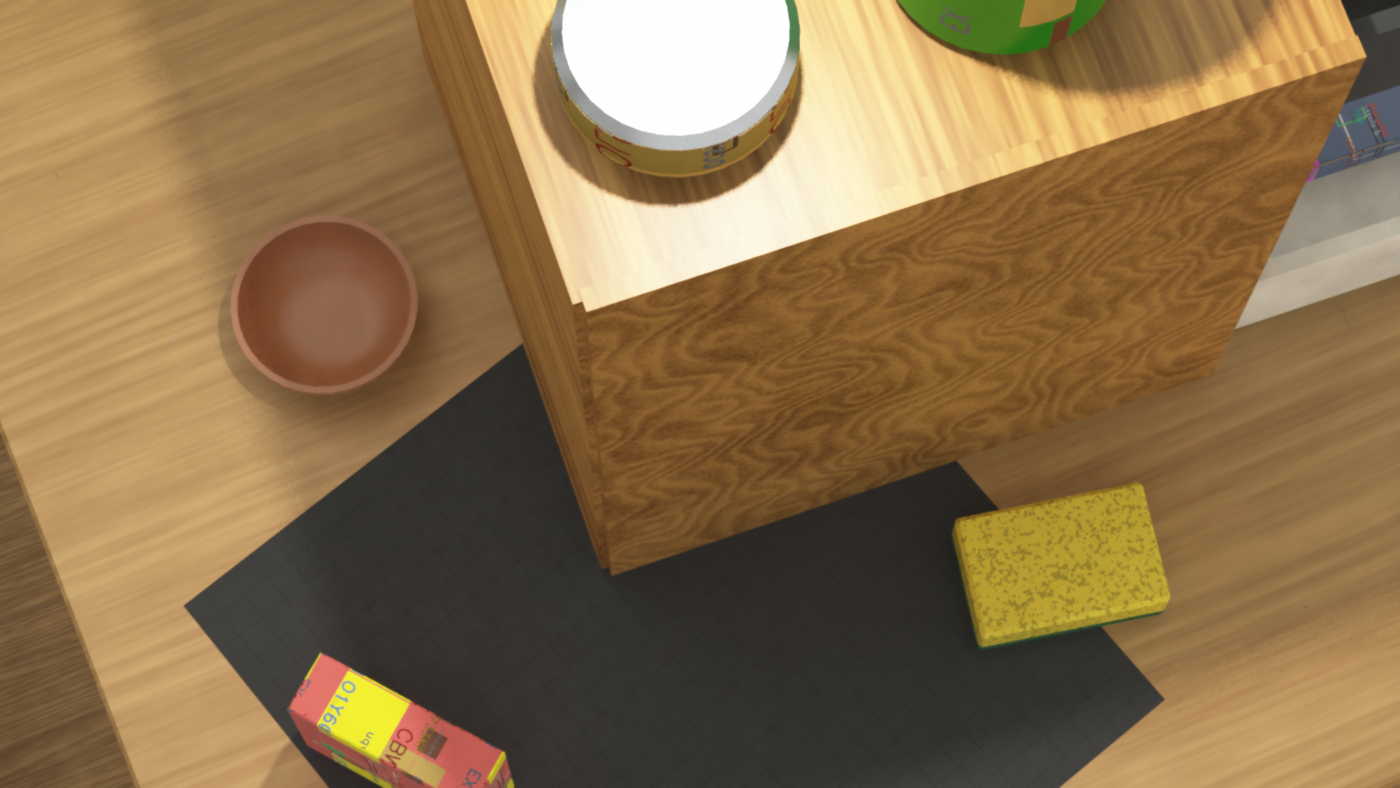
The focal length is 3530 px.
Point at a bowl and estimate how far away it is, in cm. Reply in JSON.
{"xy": [324, 305], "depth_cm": 160.7}
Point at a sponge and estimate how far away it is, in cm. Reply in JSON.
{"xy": [1060, 566], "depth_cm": 154.9}
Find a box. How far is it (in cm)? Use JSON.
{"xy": [390, 734], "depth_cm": 147.1}
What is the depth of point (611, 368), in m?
1.28
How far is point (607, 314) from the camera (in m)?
1.22
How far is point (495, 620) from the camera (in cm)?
156.9
